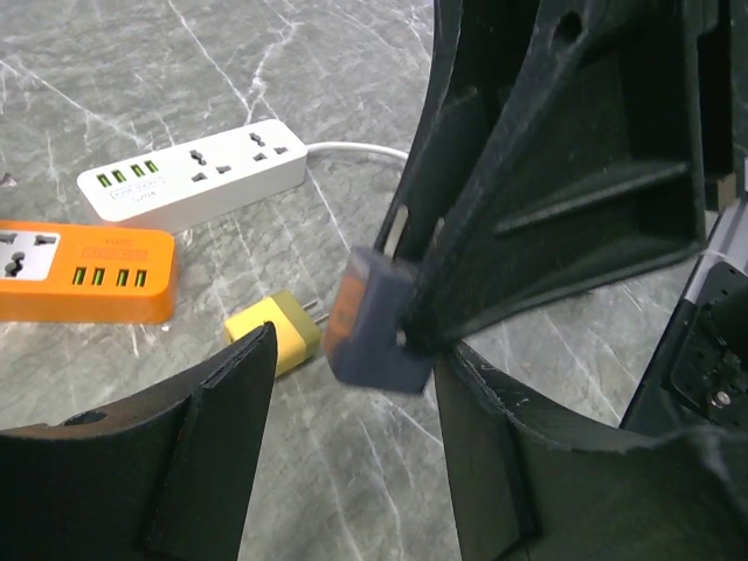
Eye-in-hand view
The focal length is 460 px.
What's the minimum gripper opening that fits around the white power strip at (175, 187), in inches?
Around 2.3 in across.
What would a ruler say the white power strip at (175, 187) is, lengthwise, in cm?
It's about 15.7 cm long.
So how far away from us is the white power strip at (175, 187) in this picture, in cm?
30.5 cm.
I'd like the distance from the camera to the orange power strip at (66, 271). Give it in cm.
About 25.0 cm.
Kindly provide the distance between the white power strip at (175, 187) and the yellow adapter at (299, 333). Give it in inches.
About 5.3 in, straight-line.
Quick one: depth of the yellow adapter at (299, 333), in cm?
The camera is 26.8 cm from the yellow adapter at (299, 333).
